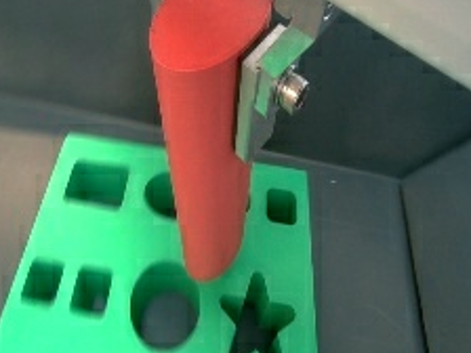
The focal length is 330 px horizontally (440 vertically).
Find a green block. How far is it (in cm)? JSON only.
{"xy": [68, 351], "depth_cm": 22.6}
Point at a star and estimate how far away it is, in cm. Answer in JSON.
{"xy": [259, 320], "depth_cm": 27.4}
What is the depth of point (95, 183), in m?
0.32
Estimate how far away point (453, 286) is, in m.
0.28
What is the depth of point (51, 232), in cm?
26.6
